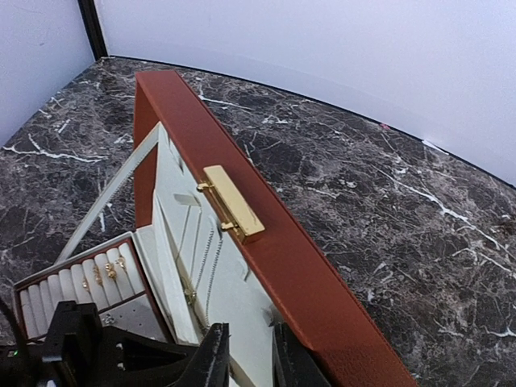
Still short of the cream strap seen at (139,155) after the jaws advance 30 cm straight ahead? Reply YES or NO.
NO
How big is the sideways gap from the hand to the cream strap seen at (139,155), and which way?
left: 8.2 cm
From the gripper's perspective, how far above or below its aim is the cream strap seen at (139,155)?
up: 3.1 cm
